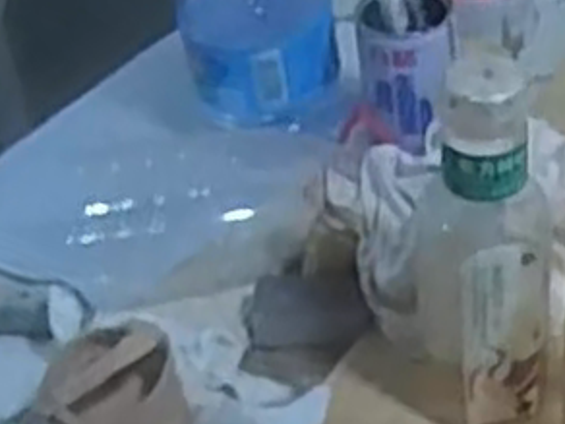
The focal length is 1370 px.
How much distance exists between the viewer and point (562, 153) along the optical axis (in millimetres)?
760

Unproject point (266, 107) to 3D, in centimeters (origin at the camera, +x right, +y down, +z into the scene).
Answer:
(-1.1, -7.0, 91.2)

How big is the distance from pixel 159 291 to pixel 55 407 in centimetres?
17.5

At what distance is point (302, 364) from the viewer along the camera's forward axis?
2.674ft

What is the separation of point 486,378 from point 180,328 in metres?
0.191

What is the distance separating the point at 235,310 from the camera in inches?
33.43

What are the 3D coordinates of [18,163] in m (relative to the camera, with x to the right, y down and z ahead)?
(-0.185, -0.034, 0.964)

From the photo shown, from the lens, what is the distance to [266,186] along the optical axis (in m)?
0.898

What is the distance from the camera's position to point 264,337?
816mm

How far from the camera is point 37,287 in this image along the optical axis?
33.39 inches

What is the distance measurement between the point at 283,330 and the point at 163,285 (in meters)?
0.088

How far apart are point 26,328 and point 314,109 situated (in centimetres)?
25.3

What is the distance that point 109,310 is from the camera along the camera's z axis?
0.847 meters

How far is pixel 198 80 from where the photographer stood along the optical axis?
93.6cm

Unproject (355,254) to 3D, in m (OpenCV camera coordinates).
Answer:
(0.042, 0.025, 0.795)

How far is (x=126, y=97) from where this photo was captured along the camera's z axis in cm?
105.3
